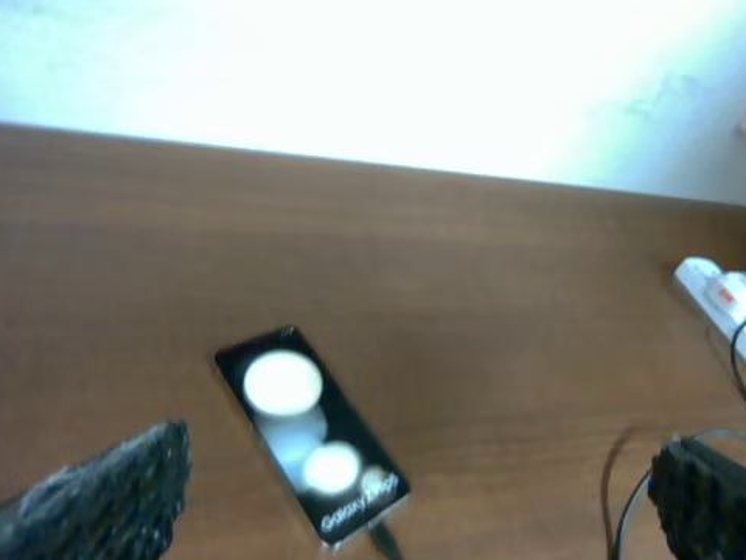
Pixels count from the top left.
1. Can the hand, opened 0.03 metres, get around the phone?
no
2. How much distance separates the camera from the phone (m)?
0.336 metres
